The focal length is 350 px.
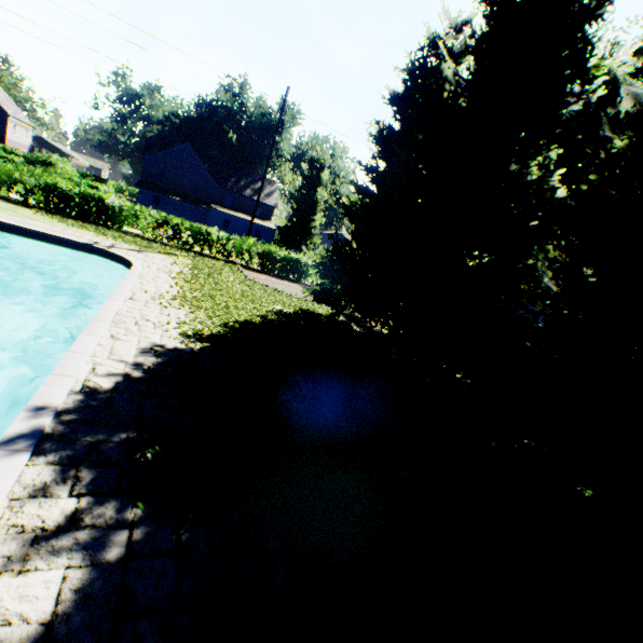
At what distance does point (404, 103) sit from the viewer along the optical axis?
1331cm

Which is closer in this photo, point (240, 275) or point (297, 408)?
point (297, 408)

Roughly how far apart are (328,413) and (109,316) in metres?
5.14

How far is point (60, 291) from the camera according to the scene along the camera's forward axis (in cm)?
1431

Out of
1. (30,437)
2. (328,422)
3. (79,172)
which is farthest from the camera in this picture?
(79,172)

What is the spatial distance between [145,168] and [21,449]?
5770cm

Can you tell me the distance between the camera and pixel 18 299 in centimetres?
1387

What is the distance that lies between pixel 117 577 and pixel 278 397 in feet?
13.0

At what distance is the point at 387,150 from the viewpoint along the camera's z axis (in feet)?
44.9

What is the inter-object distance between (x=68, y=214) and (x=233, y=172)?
4314cm

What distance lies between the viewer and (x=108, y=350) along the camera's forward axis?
6029 millimetres

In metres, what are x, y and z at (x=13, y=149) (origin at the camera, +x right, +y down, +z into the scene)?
(-47.96, -26.65, 53.86)

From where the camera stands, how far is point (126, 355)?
238 inches

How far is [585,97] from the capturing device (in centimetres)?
978

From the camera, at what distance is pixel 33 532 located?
2.70m

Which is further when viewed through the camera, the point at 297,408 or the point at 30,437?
the point at 297,408

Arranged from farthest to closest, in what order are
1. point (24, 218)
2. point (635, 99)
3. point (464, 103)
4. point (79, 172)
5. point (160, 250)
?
point (79, 172)
point (160, 250)
point (24, 218)
point (464, 103)
point (635, 99)

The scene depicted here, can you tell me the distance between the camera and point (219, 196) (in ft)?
182

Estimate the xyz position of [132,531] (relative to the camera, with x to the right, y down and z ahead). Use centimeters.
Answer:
(-167, 185, 297)

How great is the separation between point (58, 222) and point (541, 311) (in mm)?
20336

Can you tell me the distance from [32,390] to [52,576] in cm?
788

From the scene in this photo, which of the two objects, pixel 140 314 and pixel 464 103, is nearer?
pixel 140 314

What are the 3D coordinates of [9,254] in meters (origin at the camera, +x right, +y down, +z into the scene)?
(-12.14, -2.59, 13.33)
